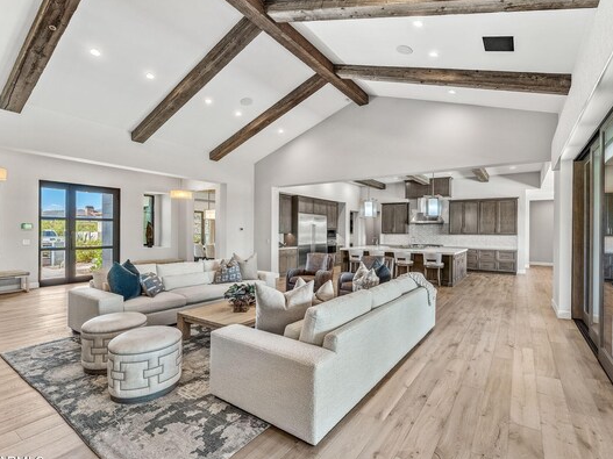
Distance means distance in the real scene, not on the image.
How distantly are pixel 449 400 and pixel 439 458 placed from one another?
0.72 metres

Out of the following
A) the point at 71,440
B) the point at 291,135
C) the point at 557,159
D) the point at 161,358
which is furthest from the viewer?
the point at 291,135

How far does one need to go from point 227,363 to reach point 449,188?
9.07 metres

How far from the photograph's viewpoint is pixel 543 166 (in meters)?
7.41

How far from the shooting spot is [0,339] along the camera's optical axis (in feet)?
13.5

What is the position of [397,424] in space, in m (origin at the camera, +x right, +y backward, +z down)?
(0.64, -2.15, 1.36)

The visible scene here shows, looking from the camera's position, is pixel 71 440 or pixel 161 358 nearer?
pixel 71 440

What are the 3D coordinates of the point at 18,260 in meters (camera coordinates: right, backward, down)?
(-6.03, -7.29, 0.67)

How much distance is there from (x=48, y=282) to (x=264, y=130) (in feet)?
19.9

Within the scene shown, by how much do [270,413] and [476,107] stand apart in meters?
5.85

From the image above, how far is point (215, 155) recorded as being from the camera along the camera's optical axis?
7.84 meters

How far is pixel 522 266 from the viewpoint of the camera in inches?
370

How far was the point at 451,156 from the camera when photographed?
5832mm

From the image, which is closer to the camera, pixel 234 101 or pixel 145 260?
pixel 234 101

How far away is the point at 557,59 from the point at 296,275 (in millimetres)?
5097

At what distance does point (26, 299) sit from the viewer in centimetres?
645

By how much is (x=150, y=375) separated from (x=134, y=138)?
529cm

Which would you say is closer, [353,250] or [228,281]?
[228,281]

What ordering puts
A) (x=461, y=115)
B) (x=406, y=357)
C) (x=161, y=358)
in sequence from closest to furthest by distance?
(x=161, y=358) → (x=406, y=357) → (x=461, y=115)

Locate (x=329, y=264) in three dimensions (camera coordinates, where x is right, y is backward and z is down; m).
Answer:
(0.49, -6.46, 0.71)

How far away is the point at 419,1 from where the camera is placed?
3.06 metres

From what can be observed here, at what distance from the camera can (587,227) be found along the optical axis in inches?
157

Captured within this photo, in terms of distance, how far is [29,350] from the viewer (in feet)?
12.2
